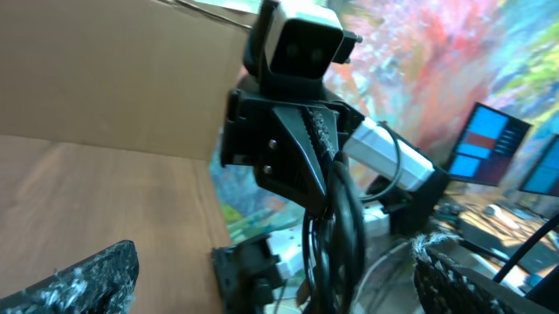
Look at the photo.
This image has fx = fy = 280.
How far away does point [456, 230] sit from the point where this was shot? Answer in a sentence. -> The distance from the camera to point [456, 230] comes out to 118.8 cm.
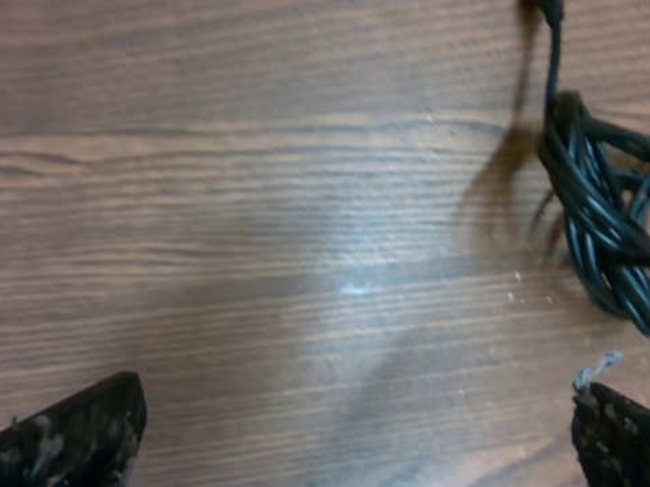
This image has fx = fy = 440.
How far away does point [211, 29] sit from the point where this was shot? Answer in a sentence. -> The distance from the camera to point [211, 29] comes out to 20.8 cm.
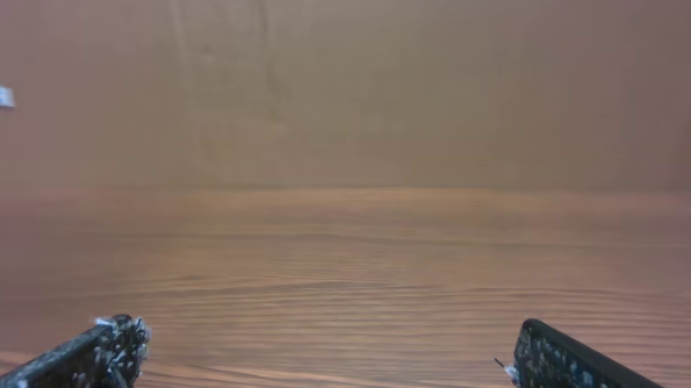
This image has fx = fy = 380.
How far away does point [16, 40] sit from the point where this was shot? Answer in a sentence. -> The distance from the camera to point [16, 40] comes out to 59.5 cm.
